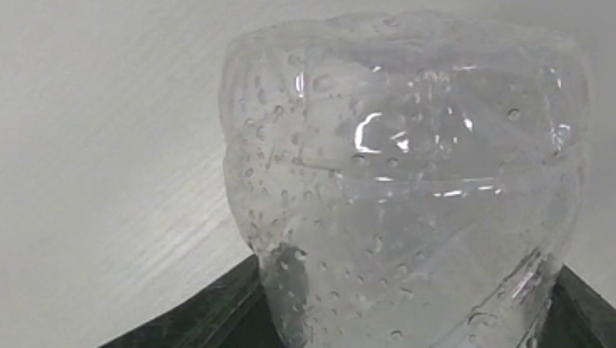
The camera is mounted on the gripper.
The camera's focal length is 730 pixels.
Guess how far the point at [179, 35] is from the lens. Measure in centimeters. 31.0 cm.
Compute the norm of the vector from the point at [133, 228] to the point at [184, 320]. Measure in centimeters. 22.1 cm.
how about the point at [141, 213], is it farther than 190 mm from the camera Yes.
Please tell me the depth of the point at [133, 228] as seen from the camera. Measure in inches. 12.6 in.
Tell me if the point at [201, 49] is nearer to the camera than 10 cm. No.
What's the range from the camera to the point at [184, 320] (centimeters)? 10.6 cm.
